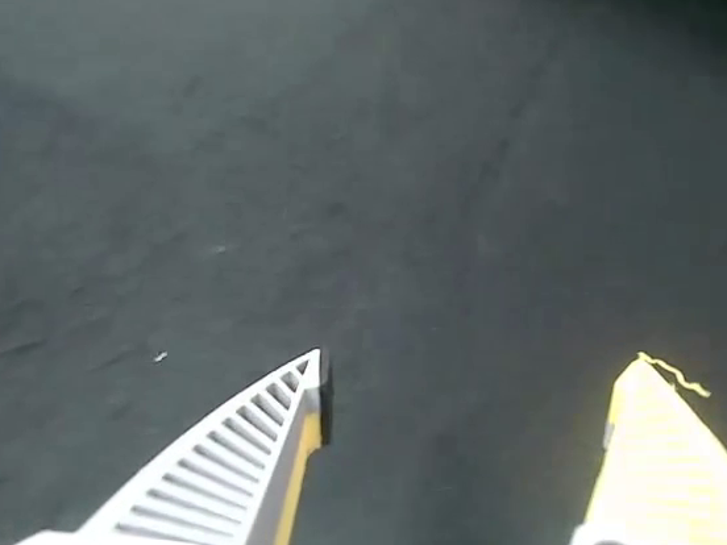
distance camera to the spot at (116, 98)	273 mm
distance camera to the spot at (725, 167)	292 mm
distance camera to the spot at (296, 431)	101 mm
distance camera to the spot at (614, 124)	299 mm
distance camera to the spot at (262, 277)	236 mm
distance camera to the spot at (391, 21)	320 mm
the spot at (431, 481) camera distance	204 mm
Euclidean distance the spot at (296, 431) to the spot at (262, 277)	139 mm
